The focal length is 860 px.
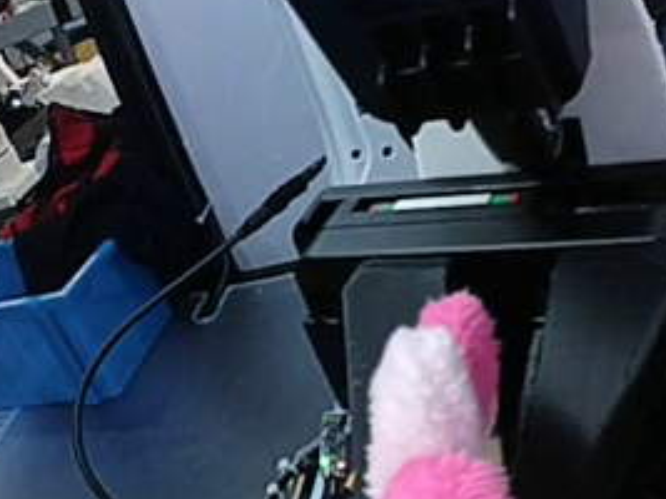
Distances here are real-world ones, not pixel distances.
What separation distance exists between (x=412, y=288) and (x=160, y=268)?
66.4 centimetres

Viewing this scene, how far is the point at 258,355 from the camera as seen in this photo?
0.71 meters

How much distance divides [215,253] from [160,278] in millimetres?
59

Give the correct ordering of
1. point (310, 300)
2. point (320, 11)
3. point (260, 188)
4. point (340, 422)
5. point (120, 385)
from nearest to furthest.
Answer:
point (320, 11) → point (310, 300) → point (340, 422) → point (120, 385) → point (260, 188)

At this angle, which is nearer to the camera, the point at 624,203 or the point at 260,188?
the point at 624,203

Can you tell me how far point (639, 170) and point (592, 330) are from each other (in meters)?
0.04

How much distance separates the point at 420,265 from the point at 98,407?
63.3cm

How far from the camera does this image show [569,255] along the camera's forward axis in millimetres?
128

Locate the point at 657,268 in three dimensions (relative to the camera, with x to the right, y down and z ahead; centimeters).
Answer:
(4.8, 0.3, 12.0)

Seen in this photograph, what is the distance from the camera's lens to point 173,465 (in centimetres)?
61.6

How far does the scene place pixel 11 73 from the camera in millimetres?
1232

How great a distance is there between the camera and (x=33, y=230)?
2.665 feet

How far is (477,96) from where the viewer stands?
117mm

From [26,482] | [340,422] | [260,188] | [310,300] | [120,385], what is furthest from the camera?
[260,188]

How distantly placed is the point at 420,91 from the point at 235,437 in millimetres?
532

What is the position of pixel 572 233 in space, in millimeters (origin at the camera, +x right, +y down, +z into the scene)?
(38, -2, 133)

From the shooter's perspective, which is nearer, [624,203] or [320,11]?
[320,11]

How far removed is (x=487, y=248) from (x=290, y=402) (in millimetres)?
512

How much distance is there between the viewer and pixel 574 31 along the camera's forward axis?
10.8 centimetres

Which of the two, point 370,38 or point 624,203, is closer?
point 370,38

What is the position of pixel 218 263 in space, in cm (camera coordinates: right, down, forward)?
(-11.1, 1.4, 82.5)

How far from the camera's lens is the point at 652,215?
12.9cm

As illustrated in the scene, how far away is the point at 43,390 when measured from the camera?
0.74 m
